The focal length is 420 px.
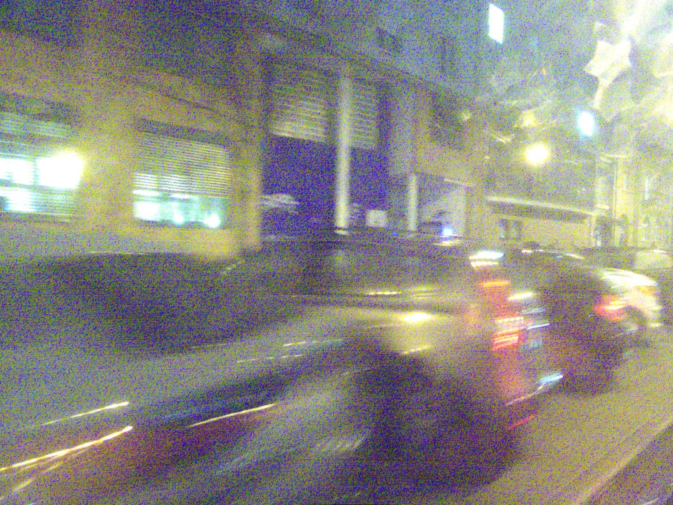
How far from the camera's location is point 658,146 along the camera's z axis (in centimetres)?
3160

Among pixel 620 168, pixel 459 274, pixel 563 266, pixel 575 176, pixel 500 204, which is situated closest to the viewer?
pixel 459 274

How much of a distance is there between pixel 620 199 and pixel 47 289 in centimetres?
3558

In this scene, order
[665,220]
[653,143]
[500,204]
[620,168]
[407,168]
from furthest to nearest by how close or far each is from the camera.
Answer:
[665,220] > [653,143] > [620,168] > [500,204] > [407,168]

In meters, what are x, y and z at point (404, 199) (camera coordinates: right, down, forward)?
(3.28, -2.44, 19.88)

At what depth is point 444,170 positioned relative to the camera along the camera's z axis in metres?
17.5

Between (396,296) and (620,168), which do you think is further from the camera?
(620,168)

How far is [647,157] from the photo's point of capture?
105 ft

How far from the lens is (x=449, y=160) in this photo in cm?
1766

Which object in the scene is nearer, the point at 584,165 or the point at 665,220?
the point at 584,165

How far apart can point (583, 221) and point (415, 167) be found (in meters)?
16.0

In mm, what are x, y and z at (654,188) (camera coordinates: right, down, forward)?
(26437, -5064, 33523)

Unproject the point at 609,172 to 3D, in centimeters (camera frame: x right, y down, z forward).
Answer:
(1976, -554, 2935)

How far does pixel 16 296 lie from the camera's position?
150 cm

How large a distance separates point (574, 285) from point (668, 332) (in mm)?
4151

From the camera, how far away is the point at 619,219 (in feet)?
87.6

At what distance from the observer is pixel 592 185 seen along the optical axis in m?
25.5

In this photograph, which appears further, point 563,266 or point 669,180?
point 669,180

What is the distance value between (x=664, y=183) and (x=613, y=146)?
34.8 feet

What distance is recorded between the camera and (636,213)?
105ft

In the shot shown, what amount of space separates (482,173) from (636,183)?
21.2 m

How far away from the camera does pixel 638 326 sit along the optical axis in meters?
6.32

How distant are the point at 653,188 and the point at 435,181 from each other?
26128 mm
